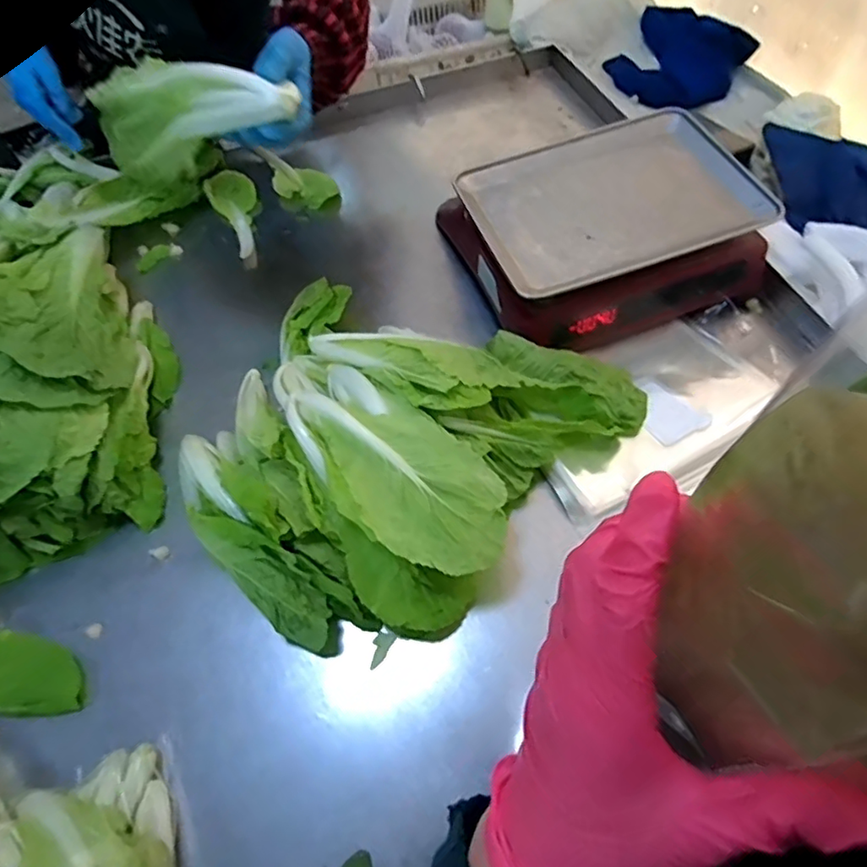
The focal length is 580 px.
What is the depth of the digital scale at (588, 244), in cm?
73.7
